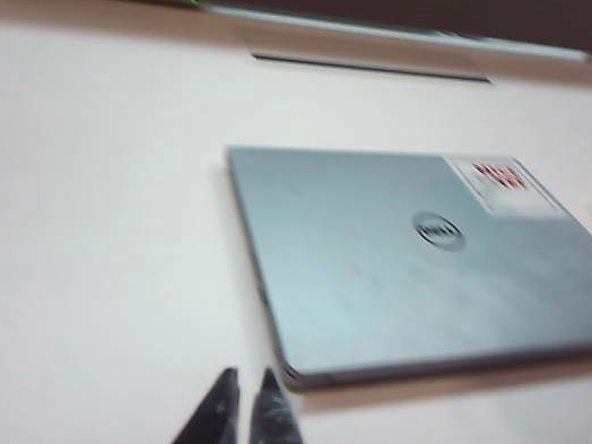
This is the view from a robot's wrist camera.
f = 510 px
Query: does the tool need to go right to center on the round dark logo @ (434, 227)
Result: yes
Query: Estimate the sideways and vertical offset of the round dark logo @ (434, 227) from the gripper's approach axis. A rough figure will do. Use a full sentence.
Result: The alignment correction needed for the round dark logo @ (434, 227) in the gripper's frame is 5 in right and 6 in down.
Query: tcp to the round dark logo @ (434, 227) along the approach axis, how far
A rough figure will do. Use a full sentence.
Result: In the gripper's forward direction, the gap from the tips to the round dark logo @ (434, 227) measures 12 in.
